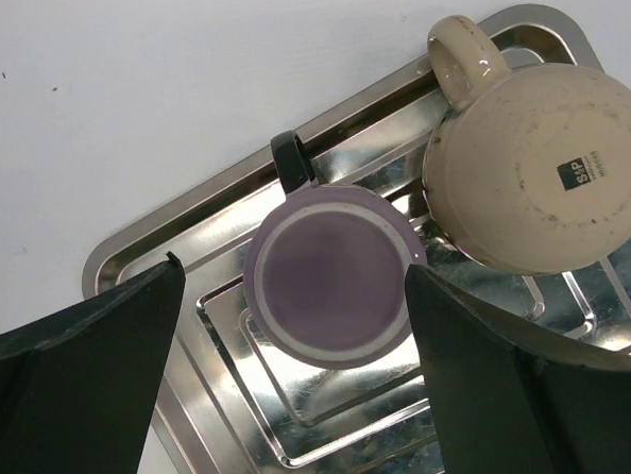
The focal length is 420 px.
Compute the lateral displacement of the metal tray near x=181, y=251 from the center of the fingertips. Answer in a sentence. The off-center distance of the metal tray from the gripper centerline is 7.9 cm left.
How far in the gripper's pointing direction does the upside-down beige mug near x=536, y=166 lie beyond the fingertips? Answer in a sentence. The fingertips would come level with the upside-down beige mug near x=536, y=166 after a forward move of 4.2 cm.
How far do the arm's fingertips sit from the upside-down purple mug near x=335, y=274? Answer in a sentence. The upside-down purple mug near x=335, y=274 lies roughly 3.5 cm from the fingertips.
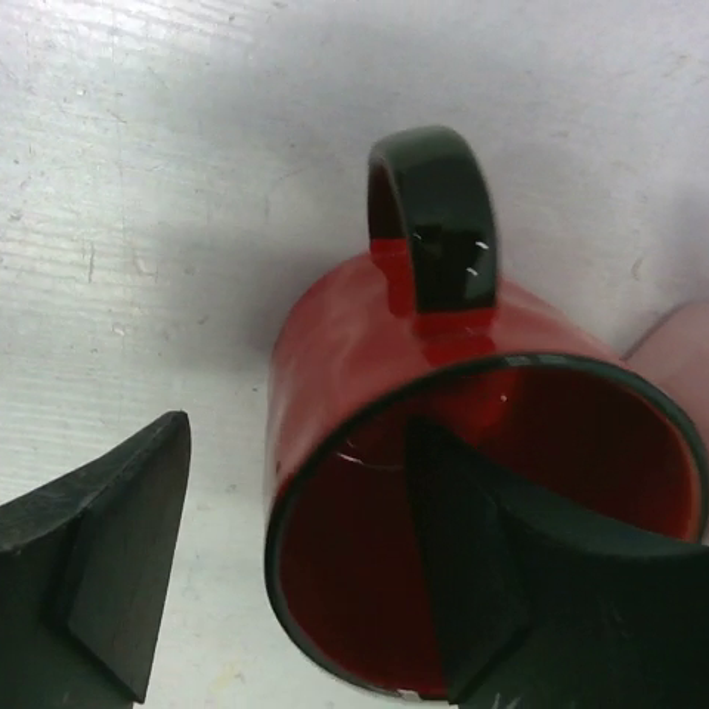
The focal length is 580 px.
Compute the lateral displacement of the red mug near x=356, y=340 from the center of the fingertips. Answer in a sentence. The off-center distance of the red mug near x=356, y=340 from the gripper centerline is 1.2 cm right.
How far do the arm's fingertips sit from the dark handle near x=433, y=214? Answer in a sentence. The dark handle near x=433, y=214 lies roughly 7.4 cm from the fingertips.
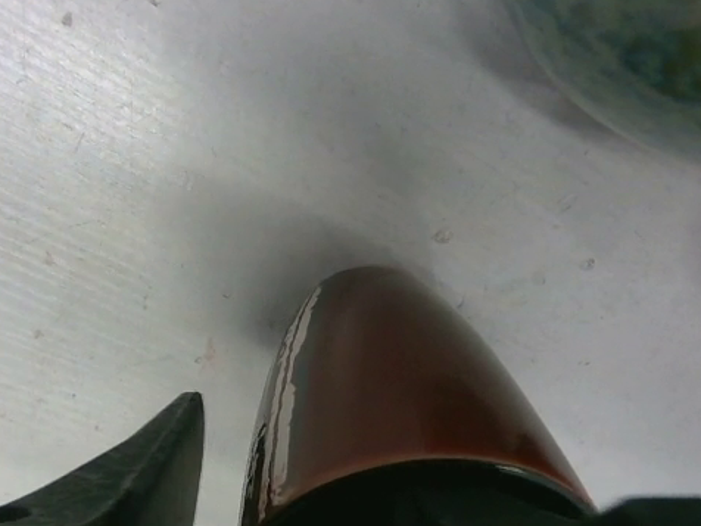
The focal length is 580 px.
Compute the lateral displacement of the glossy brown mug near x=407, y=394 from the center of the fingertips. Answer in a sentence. The off-center distance of the glossy brown mug near x=407, y=394 from the gripper centerline is 2.4 cm right.
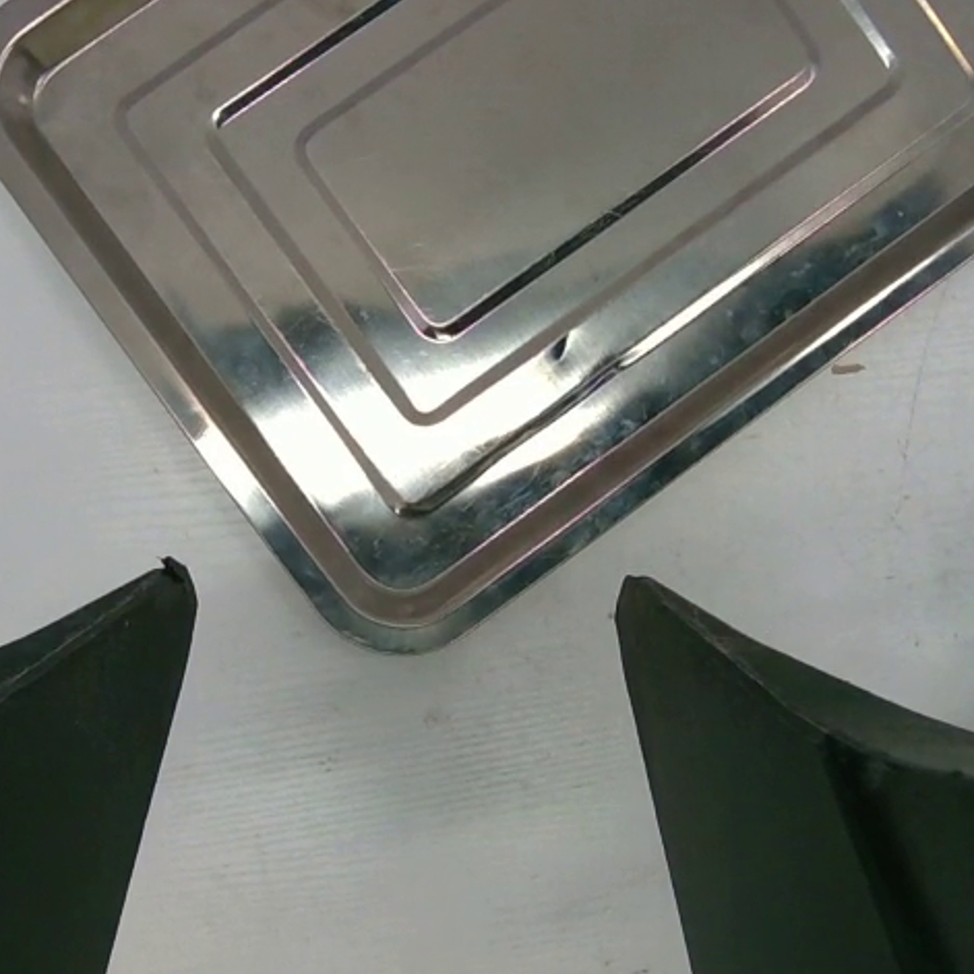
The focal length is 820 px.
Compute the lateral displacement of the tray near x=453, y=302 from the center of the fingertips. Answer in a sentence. The off-center distance of the tray near x=453, y=302 from the gripper centerline is 1.2 cm right.
